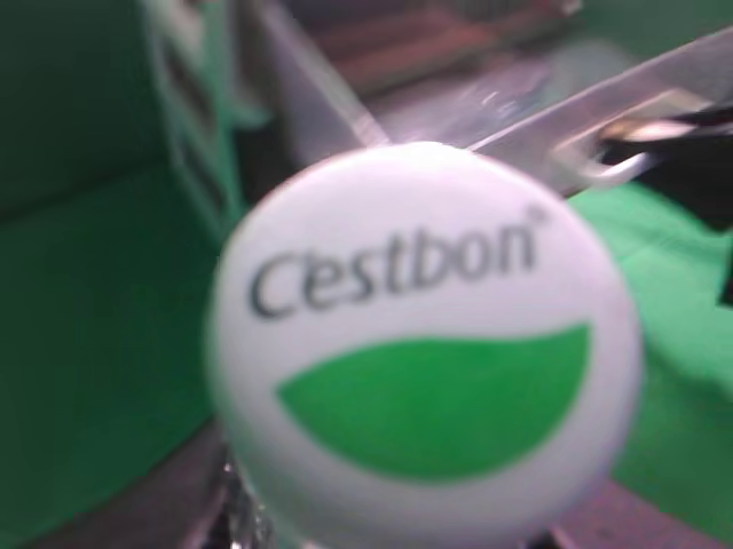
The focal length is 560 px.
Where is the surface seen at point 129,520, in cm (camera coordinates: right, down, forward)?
(-2.7, 3.0, 6.5)

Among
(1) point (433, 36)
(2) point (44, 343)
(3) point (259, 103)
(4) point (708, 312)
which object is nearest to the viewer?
(3) point (259, 103)

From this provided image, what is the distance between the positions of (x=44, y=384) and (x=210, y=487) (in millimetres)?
469

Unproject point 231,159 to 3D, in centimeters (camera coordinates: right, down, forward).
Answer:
(-10.2, -7.3, 42.8)

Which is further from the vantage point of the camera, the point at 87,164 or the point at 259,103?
the point at 87,164

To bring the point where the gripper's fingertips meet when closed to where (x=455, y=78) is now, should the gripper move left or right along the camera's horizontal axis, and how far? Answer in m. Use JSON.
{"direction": "right", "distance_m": 0.073}

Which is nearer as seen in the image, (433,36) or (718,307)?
(433,36)

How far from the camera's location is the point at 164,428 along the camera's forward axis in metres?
0.447

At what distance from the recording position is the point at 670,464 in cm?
44.4

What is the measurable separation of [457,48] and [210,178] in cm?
24.8

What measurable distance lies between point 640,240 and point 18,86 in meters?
0.635

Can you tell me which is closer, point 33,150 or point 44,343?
point 44,343

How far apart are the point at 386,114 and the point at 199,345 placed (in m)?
0.258

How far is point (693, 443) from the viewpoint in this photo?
1.500 ft

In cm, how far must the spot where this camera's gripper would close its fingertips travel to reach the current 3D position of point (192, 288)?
45.5

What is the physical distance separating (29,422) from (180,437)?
4.69 inches

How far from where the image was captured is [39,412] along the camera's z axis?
0.450 metres

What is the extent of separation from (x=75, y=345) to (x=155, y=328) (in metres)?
0.066

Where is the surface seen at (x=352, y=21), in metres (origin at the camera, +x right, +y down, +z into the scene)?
(-0.010, -0.161, 0.389)

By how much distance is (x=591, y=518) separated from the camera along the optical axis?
0.064 m

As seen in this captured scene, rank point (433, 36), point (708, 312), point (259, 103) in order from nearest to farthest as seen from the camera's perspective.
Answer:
point (259, 103) < point (433, 36) < point (708, 312)

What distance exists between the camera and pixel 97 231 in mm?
585

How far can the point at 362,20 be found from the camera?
15.48 inches

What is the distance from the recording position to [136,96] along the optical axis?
0.584 metres

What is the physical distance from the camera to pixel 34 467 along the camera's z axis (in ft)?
1.380

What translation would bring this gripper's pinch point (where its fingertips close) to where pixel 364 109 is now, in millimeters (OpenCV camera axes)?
(-4, -148, 327)

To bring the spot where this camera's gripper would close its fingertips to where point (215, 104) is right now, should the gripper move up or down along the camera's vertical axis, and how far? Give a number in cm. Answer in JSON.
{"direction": "up", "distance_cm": 14.0}
